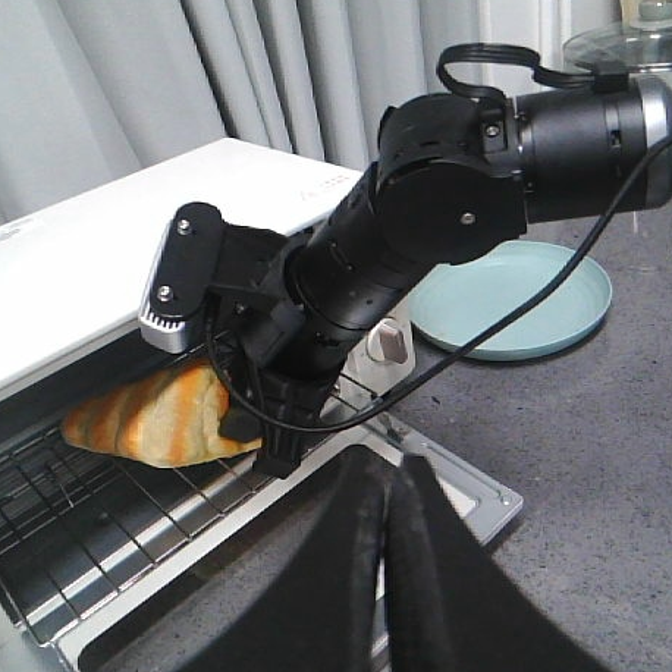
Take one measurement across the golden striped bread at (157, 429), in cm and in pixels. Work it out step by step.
True size ≈ 6.0 cm
Opposite edges: (142, 380), (170, 467)
Size in pixels = √((170 - 142)² + (467 - 380)²) = 91 px
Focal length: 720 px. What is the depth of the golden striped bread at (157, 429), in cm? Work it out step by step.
Depth = focal length · true size / size in pixels = 720 · 6.0 / 91 = 47.5 cm
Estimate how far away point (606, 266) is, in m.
0.751
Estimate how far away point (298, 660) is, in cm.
6.2
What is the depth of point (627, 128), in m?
0.274
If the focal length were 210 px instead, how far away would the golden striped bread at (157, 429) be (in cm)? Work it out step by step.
Depth = focal length · true size / size in pixels = 210 · 6.0 / 91 = 13.8 cm
